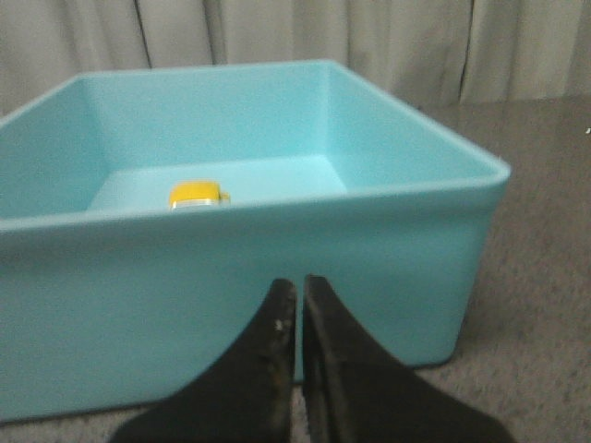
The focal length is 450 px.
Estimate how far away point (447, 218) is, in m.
0.169
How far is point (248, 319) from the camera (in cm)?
18.0
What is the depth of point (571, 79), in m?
0.694
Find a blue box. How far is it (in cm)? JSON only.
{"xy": [126, 291], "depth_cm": 16.3}
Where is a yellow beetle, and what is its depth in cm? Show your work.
Pixel: (198, 193)
Edges: (170, 196), (220, 190)
Size in pixels = √((220 - 170)² + (196 - 190)²) = 50 px
Physical size ≈ 3.4 cm
Depth = focal length · physical size / size in pixels = 450 · 3.4 / 50 = 30.6 cm
